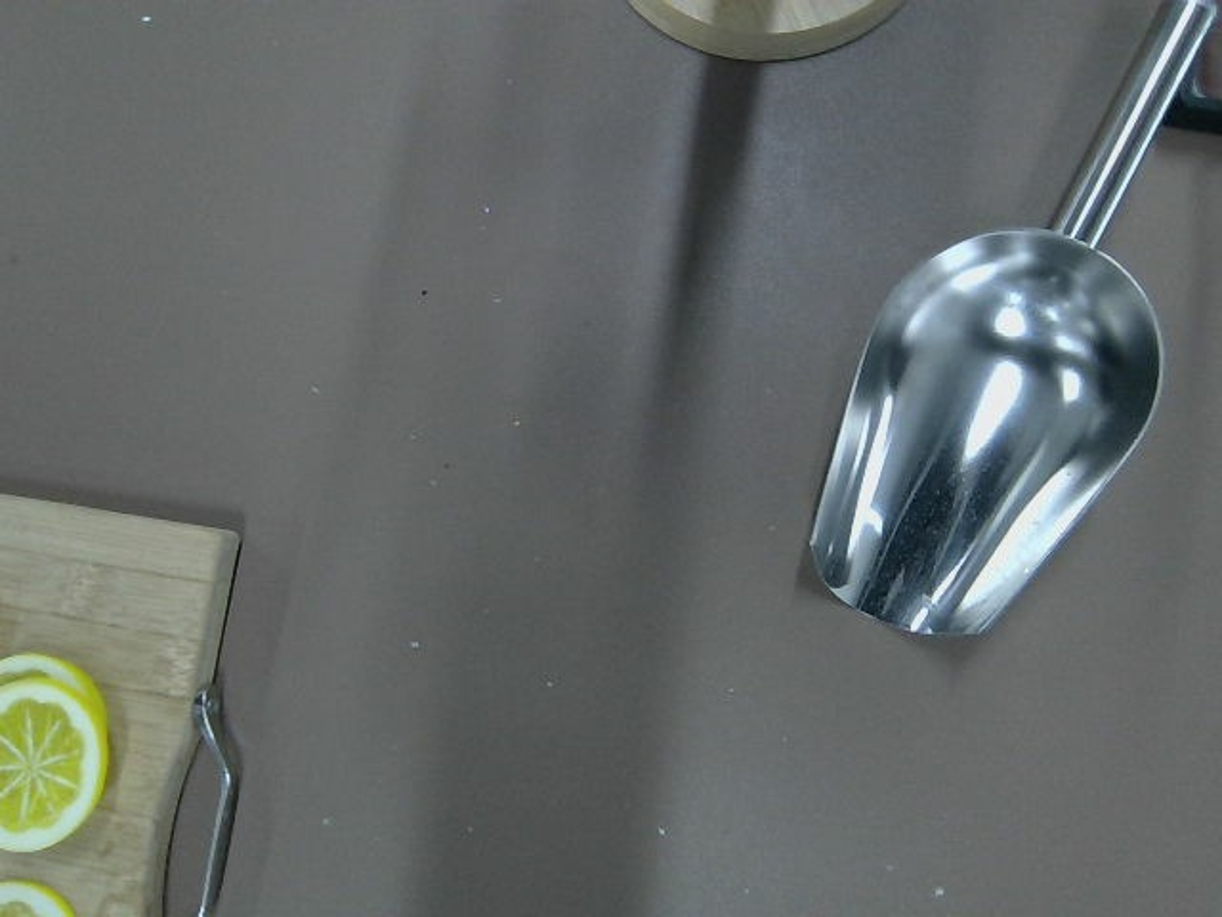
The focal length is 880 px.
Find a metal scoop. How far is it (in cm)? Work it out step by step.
Pixel: (993, 440)
Endpoints: (953, 246), (1156, 402)
Size in the image = √((1156 - 953)² + (402 - 246)²) = 256 px
Actual size ≈ 8.6 cm
Depth = focal length · actual size / size in the image = 880 · 8.6 / 256 = 29.6 cm
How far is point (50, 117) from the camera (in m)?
0.390
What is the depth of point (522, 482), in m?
0.354
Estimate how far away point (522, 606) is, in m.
0.348
